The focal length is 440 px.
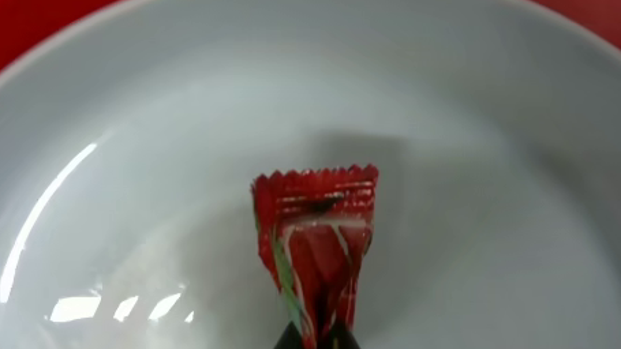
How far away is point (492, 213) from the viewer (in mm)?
96

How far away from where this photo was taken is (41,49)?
0.08m

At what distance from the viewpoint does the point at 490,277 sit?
0.319ft

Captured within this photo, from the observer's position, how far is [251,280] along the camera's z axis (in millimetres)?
98

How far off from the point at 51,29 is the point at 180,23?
3.1 centimetres

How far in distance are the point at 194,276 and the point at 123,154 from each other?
3.0 centimetres

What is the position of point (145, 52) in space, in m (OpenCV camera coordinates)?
(-0.032, -0.024, 0.088)

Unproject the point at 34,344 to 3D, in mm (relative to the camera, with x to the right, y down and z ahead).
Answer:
(-62, 38, 100)

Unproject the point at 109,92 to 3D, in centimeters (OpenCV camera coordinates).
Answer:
(-4.1, -1.7, 9.1)

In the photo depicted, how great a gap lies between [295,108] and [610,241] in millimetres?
75

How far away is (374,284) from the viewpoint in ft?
0.32

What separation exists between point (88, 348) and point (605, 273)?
0.12 meters

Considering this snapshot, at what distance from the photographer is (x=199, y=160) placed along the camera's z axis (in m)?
0.10

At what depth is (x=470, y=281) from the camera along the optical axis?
0.10 m

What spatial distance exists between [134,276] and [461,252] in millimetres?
73

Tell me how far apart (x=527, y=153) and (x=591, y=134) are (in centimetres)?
1.3

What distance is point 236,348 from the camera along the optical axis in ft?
0.33

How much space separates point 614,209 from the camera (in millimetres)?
93
